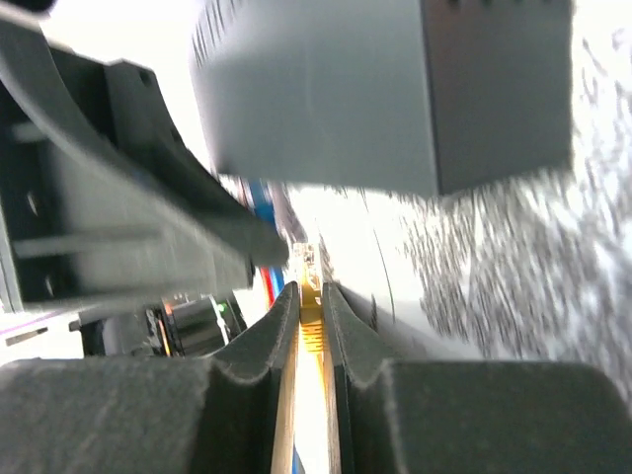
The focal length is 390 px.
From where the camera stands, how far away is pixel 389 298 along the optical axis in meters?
0.113

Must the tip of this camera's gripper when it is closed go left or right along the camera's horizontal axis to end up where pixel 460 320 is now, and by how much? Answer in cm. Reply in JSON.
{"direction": "right", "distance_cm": 3.4}

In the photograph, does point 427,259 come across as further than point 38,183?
No

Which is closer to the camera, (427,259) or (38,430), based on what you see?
(38,430)

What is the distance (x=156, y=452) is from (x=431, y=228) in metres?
0.073

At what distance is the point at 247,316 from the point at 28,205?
240 mm

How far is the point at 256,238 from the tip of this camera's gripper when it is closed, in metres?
0.032

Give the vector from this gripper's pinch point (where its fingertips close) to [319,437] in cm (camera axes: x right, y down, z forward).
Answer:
(0.3, 9.8, 8.2)

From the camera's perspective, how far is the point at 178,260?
13.3cm

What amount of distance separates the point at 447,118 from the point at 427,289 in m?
0.058

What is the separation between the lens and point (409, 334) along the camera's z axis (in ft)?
0.356

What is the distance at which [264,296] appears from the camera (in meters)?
0.262

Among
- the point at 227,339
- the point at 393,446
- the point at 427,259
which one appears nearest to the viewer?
the point at 393,446

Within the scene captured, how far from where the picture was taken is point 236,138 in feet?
0.408

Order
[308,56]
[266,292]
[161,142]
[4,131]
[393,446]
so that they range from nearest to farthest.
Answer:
[393,446]
[308,56]
[4,131]
[161,142]
[266,292]

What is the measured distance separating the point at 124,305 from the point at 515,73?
13.4cm

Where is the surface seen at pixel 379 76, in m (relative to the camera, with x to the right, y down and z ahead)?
(0.008, -0.022, 0.051)

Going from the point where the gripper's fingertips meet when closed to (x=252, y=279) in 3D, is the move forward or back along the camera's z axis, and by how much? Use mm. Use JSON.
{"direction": "back", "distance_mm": 19}

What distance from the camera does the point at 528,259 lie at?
67 mm

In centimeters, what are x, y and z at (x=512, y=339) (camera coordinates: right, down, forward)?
(3.8, 1.9, 7.5)

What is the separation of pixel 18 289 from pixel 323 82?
0.127m

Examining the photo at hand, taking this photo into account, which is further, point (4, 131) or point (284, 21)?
point (4, 131)

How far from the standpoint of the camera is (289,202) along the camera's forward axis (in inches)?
6.70

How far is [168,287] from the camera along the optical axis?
135 mm

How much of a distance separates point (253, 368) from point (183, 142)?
13.9 centimetres

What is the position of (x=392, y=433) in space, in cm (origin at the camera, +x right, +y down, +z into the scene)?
(0.6, 1.5, 3.0)

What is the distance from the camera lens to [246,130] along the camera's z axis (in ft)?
0.368
